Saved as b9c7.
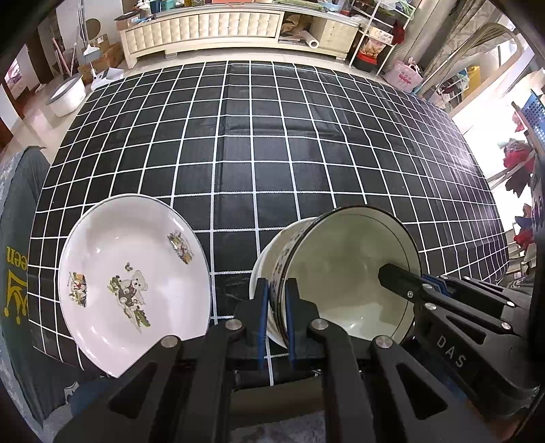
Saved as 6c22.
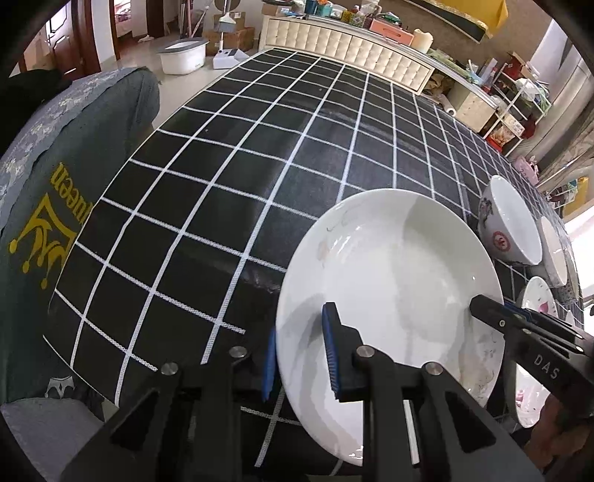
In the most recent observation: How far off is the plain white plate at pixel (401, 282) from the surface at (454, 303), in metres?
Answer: Best guess: 0.06m.
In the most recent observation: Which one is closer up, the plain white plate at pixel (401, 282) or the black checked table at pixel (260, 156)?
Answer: It's the plain white plate.
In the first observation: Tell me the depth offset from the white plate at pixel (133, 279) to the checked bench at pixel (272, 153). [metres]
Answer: About 0.10m.
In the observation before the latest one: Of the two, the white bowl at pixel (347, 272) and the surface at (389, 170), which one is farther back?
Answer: My answer is the surface at (389, 170).
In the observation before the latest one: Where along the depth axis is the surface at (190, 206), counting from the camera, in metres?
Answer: That's 0.23m.
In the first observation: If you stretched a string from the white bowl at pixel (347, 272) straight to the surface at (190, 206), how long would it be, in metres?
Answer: It's about 0.18m.
